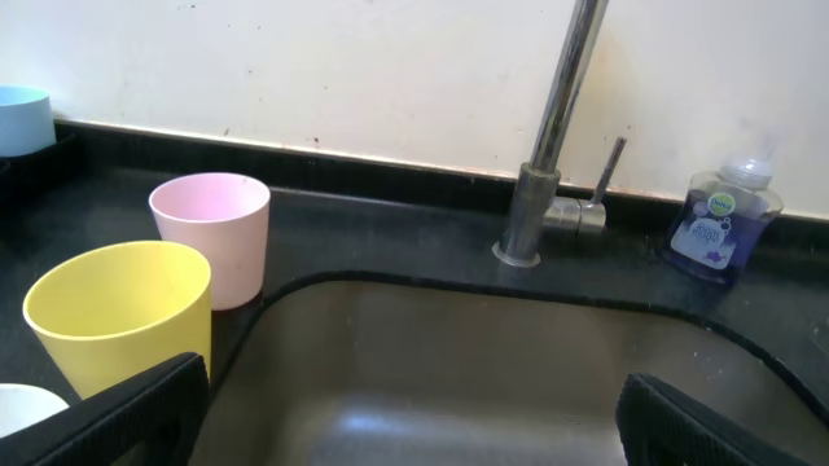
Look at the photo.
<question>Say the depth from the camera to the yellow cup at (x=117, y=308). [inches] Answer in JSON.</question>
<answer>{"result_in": 9.1}</answer>
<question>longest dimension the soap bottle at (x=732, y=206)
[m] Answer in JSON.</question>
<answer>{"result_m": 0.122}</answer>
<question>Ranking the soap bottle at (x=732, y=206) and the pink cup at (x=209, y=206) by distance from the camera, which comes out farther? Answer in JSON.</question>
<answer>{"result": "soap bottle"}</answer>
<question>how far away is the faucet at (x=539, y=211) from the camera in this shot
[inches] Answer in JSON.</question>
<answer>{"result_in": 14.8}</answer>
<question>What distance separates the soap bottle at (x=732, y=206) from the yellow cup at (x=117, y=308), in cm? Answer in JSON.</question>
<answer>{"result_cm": 49.7}</answer>
